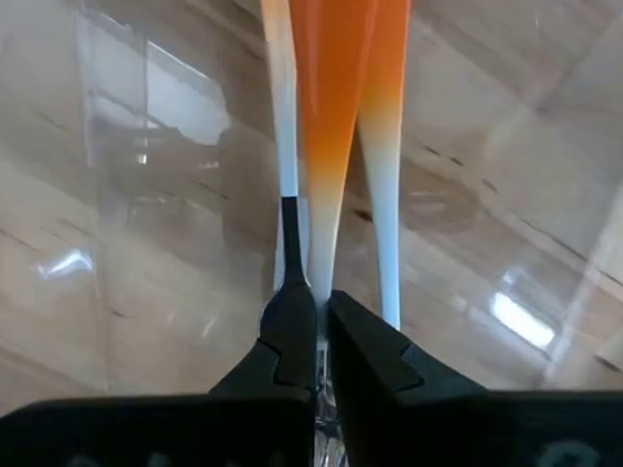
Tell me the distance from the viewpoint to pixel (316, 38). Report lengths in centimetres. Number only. 9.6
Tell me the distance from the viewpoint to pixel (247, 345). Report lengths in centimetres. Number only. 13.1
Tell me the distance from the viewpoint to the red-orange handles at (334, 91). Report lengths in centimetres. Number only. 10.0
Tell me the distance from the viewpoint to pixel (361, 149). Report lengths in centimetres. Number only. 11.4
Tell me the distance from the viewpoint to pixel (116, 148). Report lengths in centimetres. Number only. 11.0
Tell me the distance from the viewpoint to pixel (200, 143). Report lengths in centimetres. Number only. 11.0
